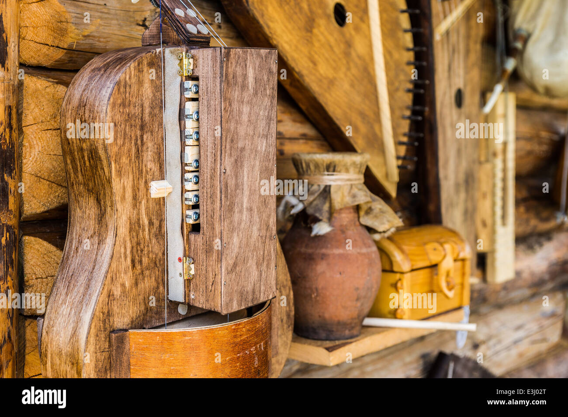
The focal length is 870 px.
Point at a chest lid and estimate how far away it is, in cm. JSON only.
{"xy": [420, 247], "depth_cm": 130.0}
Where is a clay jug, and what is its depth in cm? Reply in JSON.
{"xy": [332, 275], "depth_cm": 114.6}
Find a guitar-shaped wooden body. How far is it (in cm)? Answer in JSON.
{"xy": [143, 221], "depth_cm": 93.3}
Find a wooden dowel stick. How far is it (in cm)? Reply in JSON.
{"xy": [418, 324], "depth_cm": 124.9}
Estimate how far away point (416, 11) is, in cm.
138.7
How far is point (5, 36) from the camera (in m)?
0.952
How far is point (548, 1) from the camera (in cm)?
159.6
